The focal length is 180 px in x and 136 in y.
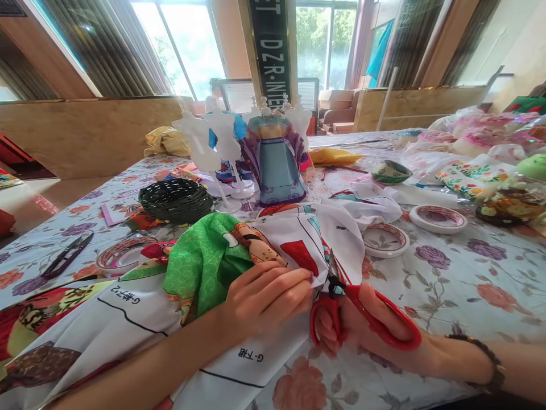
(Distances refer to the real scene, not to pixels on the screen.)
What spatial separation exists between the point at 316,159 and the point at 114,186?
65.6 cm

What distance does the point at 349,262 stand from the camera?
0.835 ft

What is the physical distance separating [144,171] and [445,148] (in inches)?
41.65

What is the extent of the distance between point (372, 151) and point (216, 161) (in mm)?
688

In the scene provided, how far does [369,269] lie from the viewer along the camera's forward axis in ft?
0.827

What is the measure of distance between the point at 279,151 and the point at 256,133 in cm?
5.3

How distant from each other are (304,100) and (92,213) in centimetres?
340.2

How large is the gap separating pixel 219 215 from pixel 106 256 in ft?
0.730

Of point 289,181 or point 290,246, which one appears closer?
point 290,246

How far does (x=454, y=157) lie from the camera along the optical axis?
17.08 inches

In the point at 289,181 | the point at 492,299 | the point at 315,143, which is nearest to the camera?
the point at 492,299

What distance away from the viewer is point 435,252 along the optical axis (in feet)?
0.852

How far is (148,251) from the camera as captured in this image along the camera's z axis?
261mm

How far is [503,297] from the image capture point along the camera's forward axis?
188 mm

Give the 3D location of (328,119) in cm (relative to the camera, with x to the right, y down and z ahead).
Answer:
(106.1, -210.2, 331.4)

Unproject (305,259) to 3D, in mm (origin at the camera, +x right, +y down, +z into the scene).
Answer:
(40, 85, 208)

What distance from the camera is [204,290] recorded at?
0.715 feet

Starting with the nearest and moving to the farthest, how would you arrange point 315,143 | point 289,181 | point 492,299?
1. point 492,299
2. point 289,181
3. point 315,143

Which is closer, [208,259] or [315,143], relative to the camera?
[208,259]

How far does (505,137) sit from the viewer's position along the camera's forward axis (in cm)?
41.7

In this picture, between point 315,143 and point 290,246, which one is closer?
point 290,246

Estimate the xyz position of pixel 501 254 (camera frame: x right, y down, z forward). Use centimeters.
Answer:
(36.6, 10.7, 24.0)

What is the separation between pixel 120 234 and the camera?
0.415 meters
